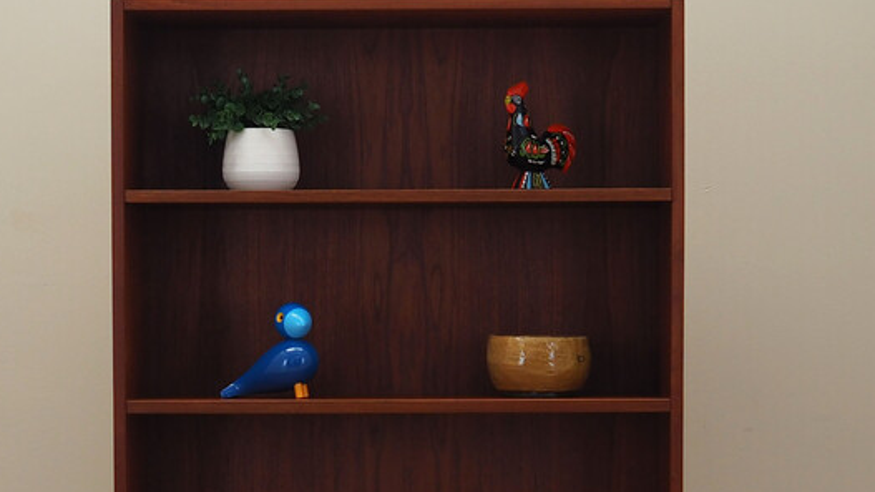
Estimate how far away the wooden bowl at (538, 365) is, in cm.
299.4
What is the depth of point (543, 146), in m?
3.04
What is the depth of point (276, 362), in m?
3.01
